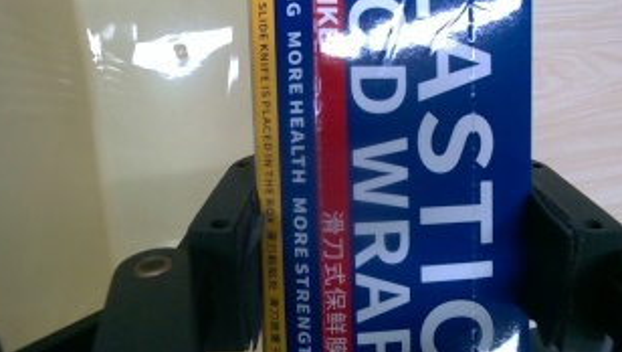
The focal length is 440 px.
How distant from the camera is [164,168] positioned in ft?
1.14

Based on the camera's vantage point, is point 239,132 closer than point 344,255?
No

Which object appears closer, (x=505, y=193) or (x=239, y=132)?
(x=505, y=193)

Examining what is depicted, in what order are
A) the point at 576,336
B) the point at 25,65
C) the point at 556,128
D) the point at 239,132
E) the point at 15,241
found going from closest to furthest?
the point at 576,336, the point at 15,241, the point at 25,65, the point at 239,132, the point at 556,128

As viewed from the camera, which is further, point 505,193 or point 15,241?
point 15,241

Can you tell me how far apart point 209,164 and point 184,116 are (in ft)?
0.14

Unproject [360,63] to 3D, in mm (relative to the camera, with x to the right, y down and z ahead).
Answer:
(9, -20, 79)

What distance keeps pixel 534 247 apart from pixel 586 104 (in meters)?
0.40

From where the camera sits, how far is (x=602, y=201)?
0.42 m

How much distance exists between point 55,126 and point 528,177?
28.1cm

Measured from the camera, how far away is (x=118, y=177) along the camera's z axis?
341 mm

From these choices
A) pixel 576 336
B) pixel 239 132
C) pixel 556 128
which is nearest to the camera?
pixel 576 336

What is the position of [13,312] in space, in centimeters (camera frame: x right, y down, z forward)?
(-14.0, 6.4, 21.8)

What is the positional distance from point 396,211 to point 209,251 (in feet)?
0.11

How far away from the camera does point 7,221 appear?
220 mm

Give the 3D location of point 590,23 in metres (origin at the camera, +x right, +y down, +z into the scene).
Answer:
(0.265, -0.144, 0.389)

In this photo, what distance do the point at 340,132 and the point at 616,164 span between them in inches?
17.71

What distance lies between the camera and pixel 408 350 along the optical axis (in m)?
0.08

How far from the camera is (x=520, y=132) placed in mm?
82

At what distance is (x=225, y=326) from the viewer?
0.253ft

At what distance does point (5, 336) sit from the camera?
20.9 cm

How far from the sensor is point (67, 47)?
1.007 ft
